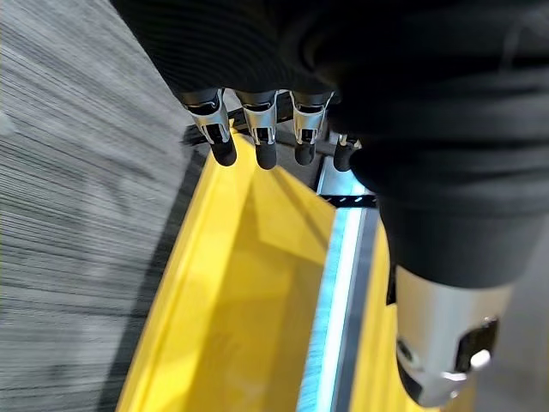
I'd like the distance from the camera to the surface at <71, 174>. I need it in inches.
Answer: 20.6 inches from the camera.
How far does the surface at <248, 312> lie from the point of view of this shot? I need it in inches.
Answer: I'd say 24.0 inches.
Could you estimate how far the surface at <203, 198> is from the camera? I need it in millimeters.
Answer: I'd say 543 millimeters.
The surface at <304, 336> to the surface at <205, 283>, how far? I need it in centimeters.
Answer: Best guess: 39.1 centimeters.
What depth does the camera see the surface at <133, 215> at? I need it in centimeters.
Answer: Close to 60.5 centimeters.
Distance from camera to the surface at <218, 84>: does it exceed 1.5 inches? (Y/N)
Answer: Y
